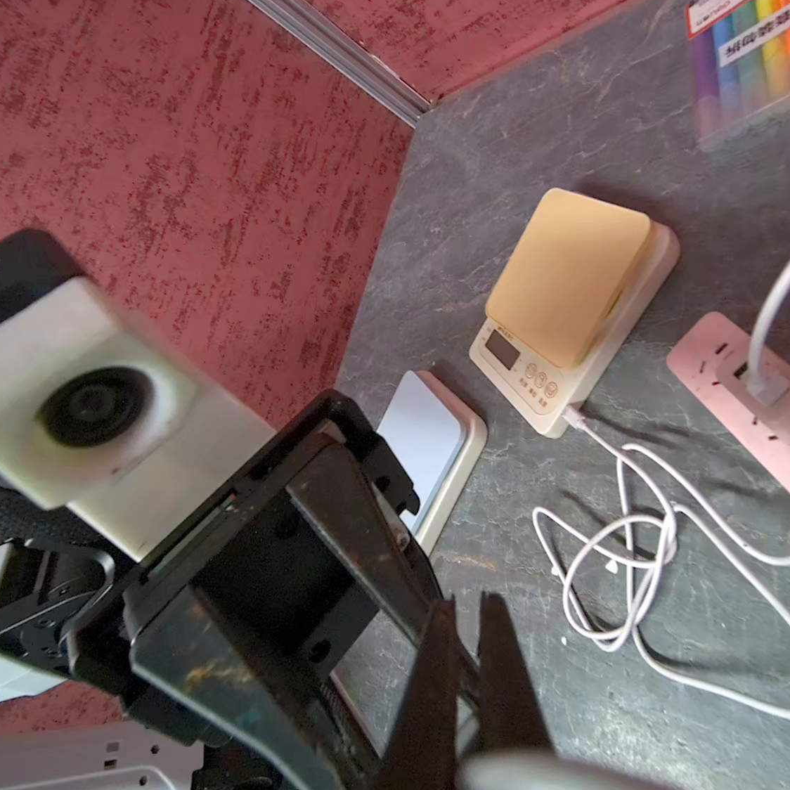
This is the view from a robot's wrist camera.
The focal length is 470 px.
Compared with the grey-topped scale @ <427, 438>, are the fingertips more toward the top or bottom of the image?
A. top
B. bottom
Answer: B.
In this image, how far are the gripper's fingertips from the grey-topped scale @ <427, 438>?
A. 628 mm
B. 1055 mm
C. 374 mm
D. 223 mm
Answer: C.
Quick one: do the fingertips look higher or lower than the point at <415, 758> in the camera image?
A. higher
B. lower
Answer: A.
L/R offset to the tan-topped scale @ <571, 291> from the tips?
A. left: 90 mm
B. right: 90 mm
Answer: B.
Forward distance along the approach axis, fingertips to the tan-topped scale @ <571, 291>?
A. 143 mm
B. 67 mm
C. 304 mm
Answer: C.
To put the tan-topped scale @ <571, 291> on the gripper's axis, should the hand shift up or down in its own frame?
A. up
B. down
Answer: B.
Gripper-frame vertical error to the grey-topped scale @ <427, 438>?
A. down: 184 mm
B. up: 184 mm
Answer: A.
